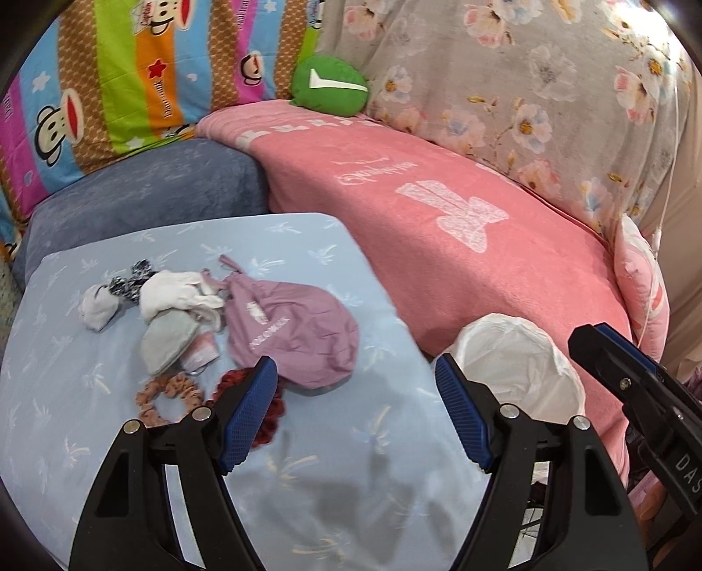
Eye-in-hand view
Depth to the surface at (278,261), please. In centimetres, please. Return JSON. -> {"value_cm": 37.5}
Depth check: which is nearer the camera, the surface at (256,100) or the surface at (237,403)? Return JSON. -> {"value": "surface at (237,403)"}
Which of the surface at (536,167) or the surface at (391,296) is the shorter distance from the camera? Return JSON. -> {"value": "surface at (391,296)"}
Can you tell me whether the surface at (355,425) or the surface at (422,76) is closer to the camera? Return JSON. -> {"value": "surface at (355,425)"}
